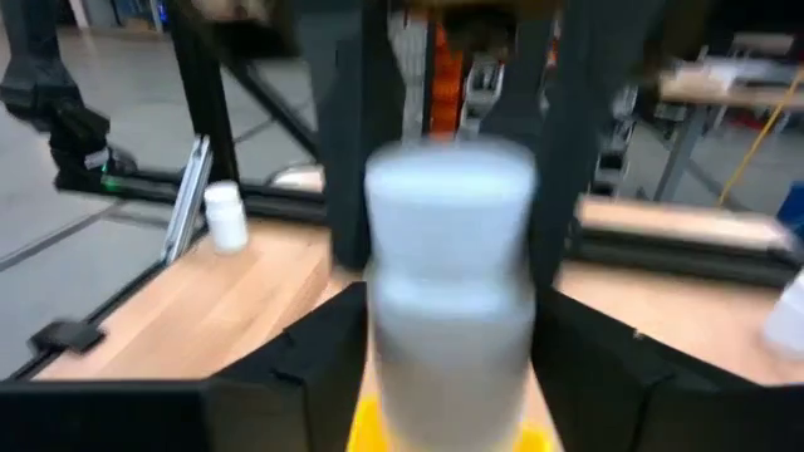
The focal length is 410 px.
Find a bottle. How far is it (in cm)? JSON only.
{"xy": [450, 190], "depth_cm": 7.5}
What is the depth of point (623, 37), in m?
0.07
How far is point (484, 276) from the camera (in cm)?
8.1
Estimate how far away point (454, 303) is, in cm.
8.1
